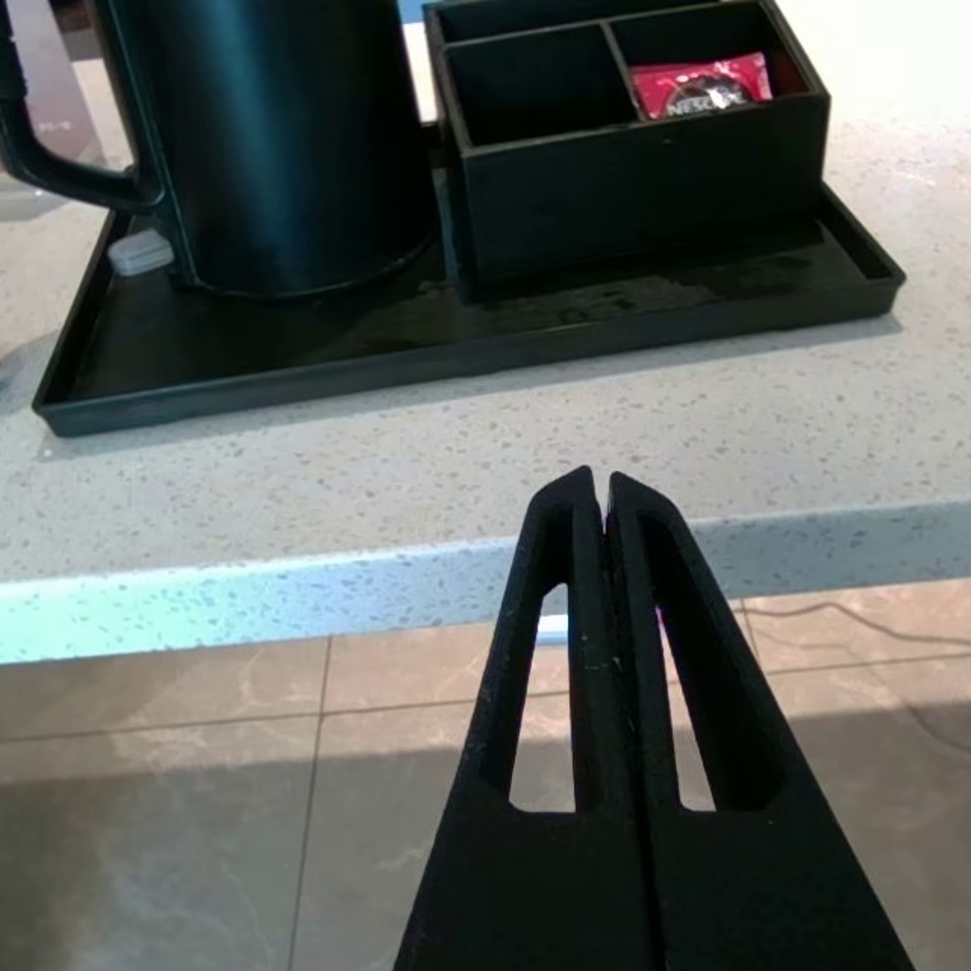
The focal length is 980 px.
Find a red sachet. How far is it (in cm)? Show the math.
Location: (686, 88)
Endpoints: (638, 93), (769, 78)
Apparent span = √((769 − 638)² + (93 − 78)²) = 132 px
Real span ≈ 6.3 cm
Depth = focal length × real span ÷ apparent span = 980 × 6.3 ÷ 132 = 46.8 cm
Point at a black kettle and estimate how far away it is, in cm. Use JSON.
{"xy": [262, 85], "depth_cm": 40.0}
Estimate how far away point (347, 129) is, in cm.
42.6
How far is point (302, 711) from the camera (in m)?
1.389
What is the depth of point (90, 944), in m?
1.172
